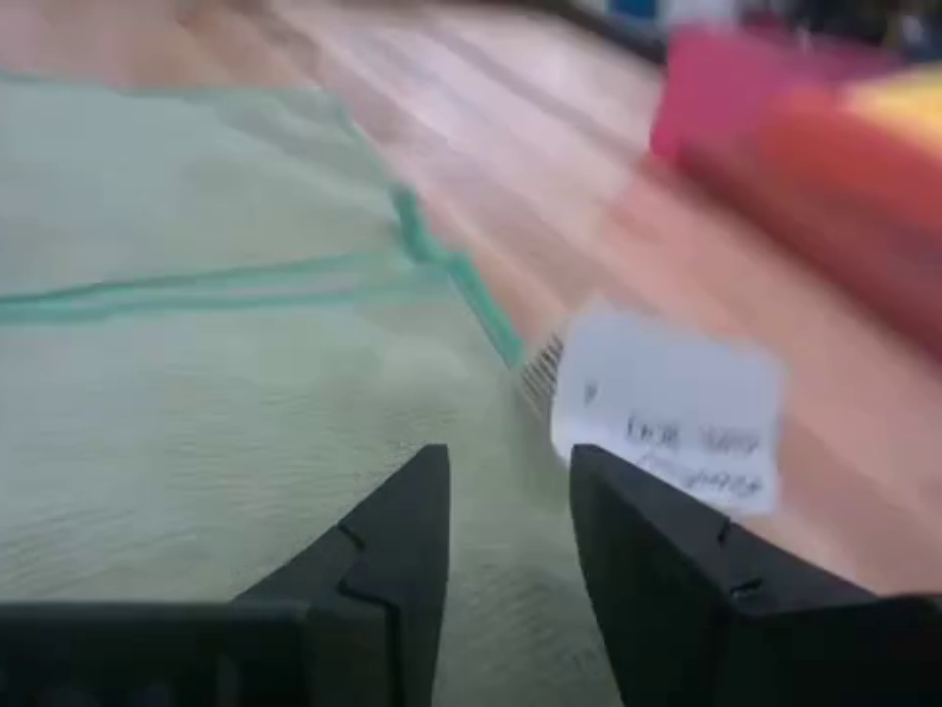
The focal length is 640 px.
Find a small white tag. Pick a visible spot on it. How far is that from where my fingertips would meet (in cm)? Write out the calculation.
Where the fingertips would meet: at (511, 466), depth ≈ 10.9 cm
Small white tag: at (668, 399), depth ≈ 13.1 cm
Forward = object depth - fingertip depth = 13.1 - 10.9 = 2.2 cm
Right of the fingertips ≈ 3.4 cm
Down from the fingertips ≈ -1.0 cm
Total distance = √(forward² + right² + down²) = √(2.2² + 3.4² + (-1.0)²) = 4.2 cm
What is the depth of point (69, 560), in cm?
11.0
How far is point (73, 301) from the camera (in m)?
0.159
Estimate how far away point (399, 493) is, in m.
0.083
